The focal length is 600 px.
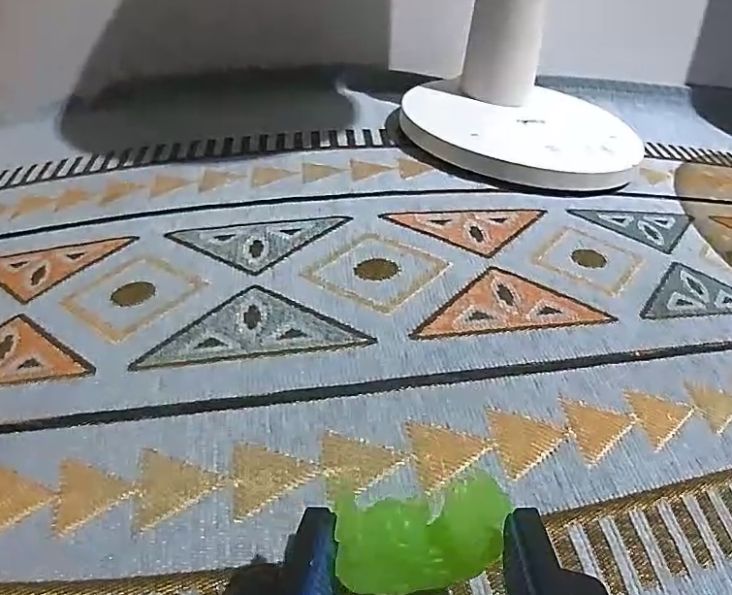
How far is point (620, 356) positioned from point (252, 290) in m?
0.14

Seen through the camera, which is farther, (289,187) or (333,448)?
(289,187)

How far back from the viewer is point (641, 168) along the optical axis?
0.35m

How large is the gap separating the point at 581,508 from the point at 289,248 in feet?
0.52

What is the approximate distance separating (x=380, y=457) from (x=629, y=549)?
77 millimetres

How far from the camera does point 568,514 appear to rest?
0.15m

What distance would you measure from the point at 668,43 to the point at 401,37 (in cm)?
23.2

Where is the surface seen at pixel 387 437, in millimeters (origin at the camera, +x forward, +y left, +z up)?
(174, -6, -41)

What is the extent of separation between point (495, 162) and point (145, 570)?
0.25m

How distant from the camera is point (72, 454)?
16.2 centimetres

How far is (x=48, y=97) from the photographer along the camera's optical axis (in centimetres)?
38.4

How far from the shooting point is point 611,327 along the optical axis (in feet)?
0.72

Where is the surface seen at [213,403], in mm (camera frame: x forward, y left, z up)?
(181, 48, -32)

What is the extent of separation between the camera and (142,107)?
387mm

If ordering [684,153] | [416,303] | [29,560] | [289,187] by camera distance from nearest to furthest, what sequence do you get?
[29,560] → [416,303] → [289,187] → [684,153]

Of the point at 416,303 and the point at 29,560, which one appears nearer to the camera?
the point at 29,560

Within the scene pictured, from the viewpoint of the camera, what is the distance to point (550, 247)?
0.27m

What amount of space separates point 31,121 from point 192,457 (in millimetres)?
345

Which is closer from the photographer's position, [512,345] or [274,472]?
[274,472]

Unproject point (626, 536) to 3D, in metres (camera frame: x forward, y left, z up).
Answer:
(0.146, -0.073, -0.066)

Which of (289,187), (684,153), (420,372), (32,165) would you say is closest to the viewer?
(420,372)

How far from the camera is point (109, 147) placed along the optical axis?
1.119 ft

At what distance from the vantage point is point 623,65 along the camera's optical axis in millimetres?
444
